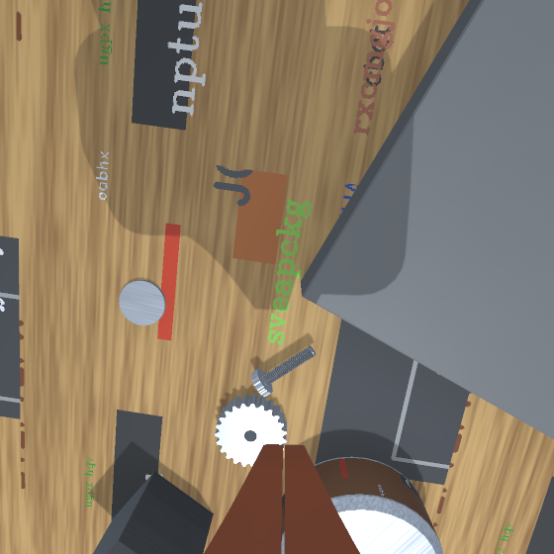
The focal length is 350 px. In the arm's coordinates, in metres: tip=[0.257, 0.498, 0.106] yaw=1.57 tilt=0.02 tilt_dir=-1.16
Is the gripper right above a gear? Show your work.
Gear: at (245, 419)
Where the gripper would land: (287, 370)
Error right in the picture ≈ -0.022 m
Error up in the picture ≈ -0.023 m
Picture right, in the arm's axes = (cos(yaw), sin(yaw)) = (cos(1.57), sin(1.57)) = (0.001, 1.000)
Picture up, in the arm's axes = (-sin(yaw), cos(yaw)) = (-1.000, 0.001)
Move = error right * picture right + error up * picture up = -0.022 * (0.001, 1.000) + (-0.023) * (-1.000, 0.001) = (0.023, -0.022) m
Target = tip + move = (0.257, 0.498) + (0.023, -0.022) = (0.280, 0.476) m
Length of the move = sqrt(0.023^2 + (-0.022)^2) = 0.032 m
Lined up (within 0.02 m)? 0.032 >= 0.02, so no
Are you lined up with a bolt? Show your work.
Bolt: at (282, 369)
Where the gripper would land: (287, 370)
Error right in the picture ≈ -0.003 m
Error up in the picture ≈ 0.006 m
Picture right, in the arm's axes = (cos(yaw), sin(yaw)) = (cos(1.57), sin(1.57)) = (0.001, 1.000)
Picture up, in the arm's axes = (-sin(yaw), cos(yaw)) = (-1.000, 0.001)
Move = error right * picture right + error up * picture up = -0.003 * (0.001, 1.000) + 0.006 * (-1.000, 0.001) = (-0.006, -0.003) m
Target = tip + move = (0.257, 0.498) + (-0.006, -0.003) = (0.251, 0.495) m
Length of the move = sqrt((-0.006)^2 + (-0.003)^2) = 0.007 m
Lined up (within 0.02 m)? 0.007 < 0.02, so yes
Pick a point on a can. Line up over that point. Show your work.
Can: at (377, 507)
Where the gripper would land: (287, 370)
Error right in the picture ≈ 0.044 m
Error up in the picture ≈ -0.052 m
Picture right, in the arm's axes = (cos(yaw), sin(yaw)) = (cos(1.57), sin(1.57)) = (0.001, 1.000)
Picture up, in the arm's axes = (-sin(yaw), cos(yaw)) = (-1.000, 0.001)
Move = error right * picture right + error up * picture up = 0.044 * (0.001, 1.000) + (-0.052) * (-1.000, 0.001) = (0.052, 0.044) m
Target = tip + move = (0.257, 0.498) + (0.052, 0.044) = (0.309, 0.542) m
Length of the move = sqrt(0.052^2 + 0.044^2) = 0.068 m
Lined up before the move (within 0.02 m)? 0.068 >= 0.02, so no
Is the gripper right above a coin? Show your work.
Coin: at (142, 302)
Where the gripper would land: (287, 370)
Error right in the picture ≈ -0.077 m
Error up in the picture ≈ 0.039 m
Picture right, in the arm's axes = (cos(yaw), sin(yaw)) = (cos(1.57), sin(1.57)) = (0.001, 1.000)
Picture up, in the arm's axes = (-sin(yaw), cos(yaw)) = (-1.000, 0.001)
Move = error right * picture right + error up * picture up = -0.077 * (0.001, 1.000) + 0.039 * (-1.000, 0.001) = (-0.039, -0.077) m
Target = tip + move = (0.257, 0.498) + (-0.039, -0.077) = (0.218, 0.421) m
Length of the move = sqrt((-0.039)^2 + (-0.077)^2) = 0.086 m
Lined up (within 0.02 m)? 0.086 >= 0.02, so no
